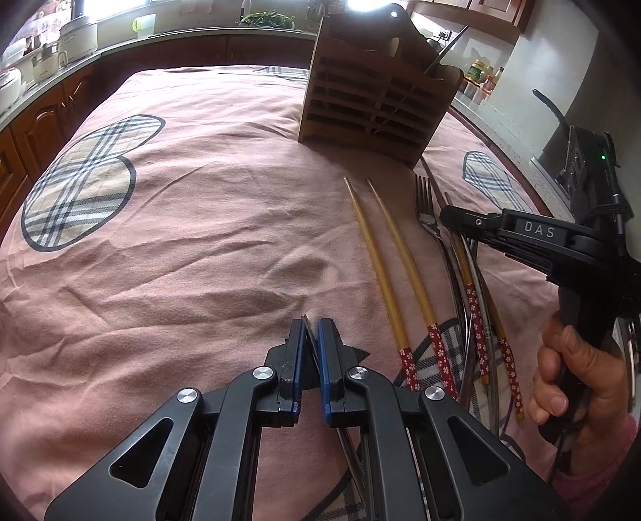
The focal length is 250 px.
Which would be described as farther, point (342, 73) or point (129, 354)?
point (342, 73)

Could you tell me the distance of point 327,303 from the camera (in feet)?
0.46

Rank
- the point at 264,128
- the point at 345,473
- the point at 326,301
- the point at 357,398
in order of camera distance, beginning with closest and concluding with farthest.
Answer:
the point at 357,398
the point at 345,473
the point at 326,301
the point at 264,128

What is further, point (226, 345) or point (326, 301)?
point (326, 301)

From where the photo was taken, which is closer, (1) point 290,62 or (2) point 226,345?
(2) point 226,345

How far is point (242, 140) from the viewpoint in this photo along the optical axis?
0.700 ft

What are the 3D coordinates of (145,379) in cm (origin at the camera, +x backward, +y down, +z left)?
(-9.1, 5.7, 7.9)

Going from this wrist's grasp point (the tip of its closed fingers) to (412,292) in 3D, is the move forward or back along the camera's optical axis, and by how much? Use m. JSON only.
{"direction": "forward", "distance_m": 0.027}

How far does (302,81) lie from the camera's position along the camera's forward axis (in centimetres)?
36.2

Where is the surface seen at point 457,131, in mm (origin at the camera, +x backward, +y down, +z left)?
(-421, -293, -332)

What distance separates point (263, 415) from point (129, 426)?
83 millimetres

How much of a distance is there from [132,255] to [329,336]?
0.12 metres

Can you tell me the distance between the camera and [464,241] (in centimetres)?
17.8

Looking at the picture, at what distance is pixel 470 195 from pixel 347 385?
0.993 feet

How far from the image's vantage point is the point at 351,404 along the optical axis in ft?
0.21

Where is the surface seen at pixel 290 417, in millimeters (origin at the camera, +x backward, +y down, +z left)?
(-62, 45, 5)

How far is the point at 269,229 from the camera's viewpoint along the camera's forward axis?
0.521ft

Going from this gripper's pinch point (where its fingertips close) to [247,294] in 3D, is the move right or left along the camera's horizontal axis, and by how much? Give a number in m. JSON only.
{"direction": "left", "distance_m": 0.032}

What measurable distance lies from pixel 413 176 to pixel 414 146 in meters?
0.04

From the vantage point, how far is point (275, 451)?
0.09m

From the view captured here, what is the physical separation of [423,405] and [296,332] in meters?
0.06

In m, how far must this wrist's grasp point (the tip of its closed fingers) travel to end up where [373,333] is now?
0.04

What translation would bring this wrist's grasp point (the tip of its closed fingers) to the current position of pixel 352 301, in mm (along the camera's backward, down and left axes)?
(-13, -12, -26)

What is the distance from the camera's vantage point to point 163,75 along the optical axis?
318 millimetres

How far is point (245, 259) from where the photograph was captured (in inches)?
5.55

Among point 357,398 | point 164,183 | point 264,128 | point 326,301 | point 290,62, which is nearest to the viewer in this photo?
point 357,398

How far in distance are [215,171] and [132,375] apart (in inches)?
6.09
